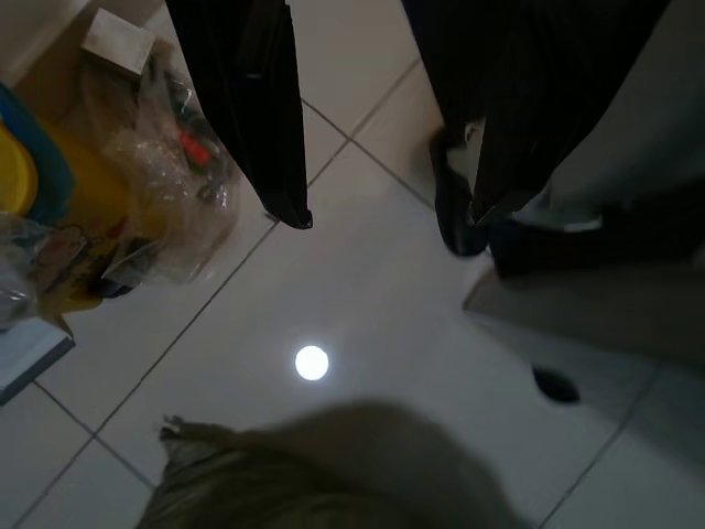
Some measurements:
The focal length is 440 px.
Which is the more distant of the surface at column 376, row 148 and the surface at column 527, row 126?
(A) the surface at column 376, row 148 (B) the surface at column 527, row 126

(A) the surface at column 376, row 148

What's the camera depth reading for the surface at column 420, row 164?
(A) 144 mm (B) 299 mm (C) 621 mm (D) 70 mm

(C) 621 mm

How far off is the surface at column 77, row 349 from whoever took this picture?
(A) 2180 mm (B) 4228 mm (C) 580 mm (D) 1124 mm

(C) 580 mm

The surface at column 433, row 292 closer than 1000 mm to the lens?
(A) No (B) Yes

(B) Yes

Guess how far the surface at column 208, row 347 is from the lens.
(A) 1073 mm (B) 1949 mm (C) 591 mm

(C) 591 mm

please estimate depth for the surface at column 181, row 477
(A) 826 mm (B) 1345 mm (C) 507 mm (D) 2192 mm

(C) 507 mm

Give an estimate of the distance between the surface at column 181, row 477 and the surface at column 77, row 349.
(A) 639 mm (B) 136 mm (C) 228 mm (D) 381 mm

(C) 228 mm

